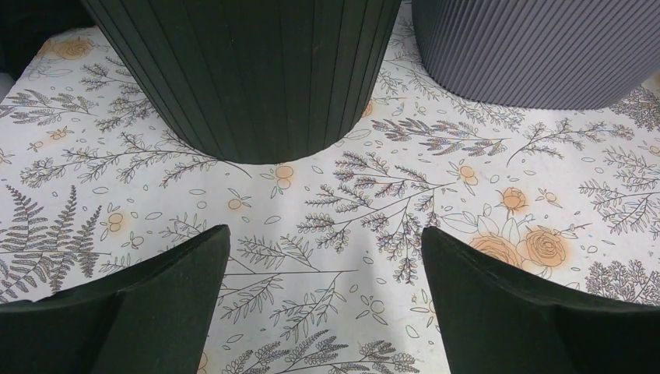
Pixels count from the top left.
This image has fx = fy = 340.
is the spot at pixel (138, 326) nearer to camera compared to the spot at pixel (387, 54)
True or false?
True

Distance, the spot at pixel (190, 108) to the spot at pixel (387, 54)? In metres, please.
0.198

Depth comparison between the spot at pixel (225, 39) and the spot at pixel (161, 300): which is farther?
spot at pixel (225, 39)

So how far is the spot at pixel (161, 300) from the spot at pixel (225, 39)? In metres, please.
0.116

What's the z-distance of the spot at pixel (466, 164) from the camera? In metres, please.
0.259

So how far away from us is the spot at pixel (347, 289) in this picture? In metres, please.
0.206

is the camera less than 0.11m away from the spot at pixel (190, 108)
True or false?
False

